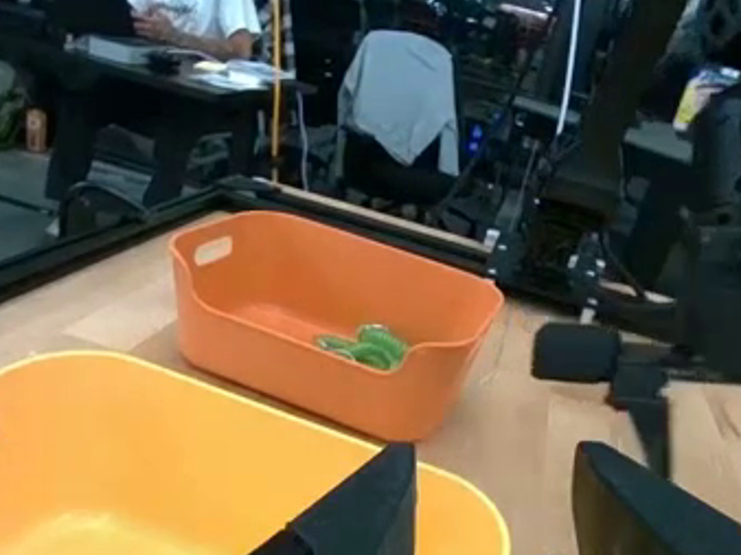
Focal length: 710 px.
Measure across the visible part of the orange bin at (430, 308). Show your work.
Physical size ≈ 19.2 cm
Edges: (173, 272), (469, 370)
Size in pixels = √((469 - 173)² + (370 - 272)²) = 312 px
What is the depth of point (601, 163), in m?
0.67
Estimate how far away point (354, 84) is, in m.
2.47
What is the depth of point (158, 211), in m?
0.70
